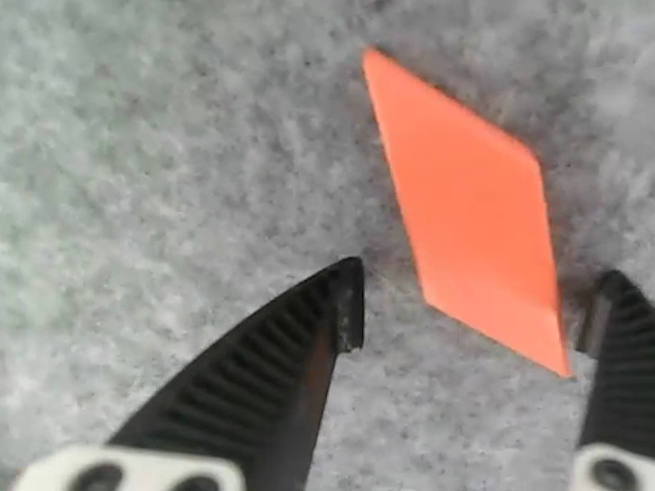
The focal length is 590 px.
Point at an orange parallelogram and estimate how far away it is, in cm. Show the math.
Location: (469, 209)
Endpoints: (406, 229), (543, 192)
Apparent span = sqrt((543 - 406)^2 + (229 - 192)^2) = 142 px
True span: about 2.6 cm
Depth = focal length * true span / apparent span = 590 * 2.6 / 142 = 10.8 cm
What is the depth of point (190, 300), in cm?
12.9
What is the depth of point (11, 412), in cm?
14.5
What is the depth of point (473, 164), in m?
0.104
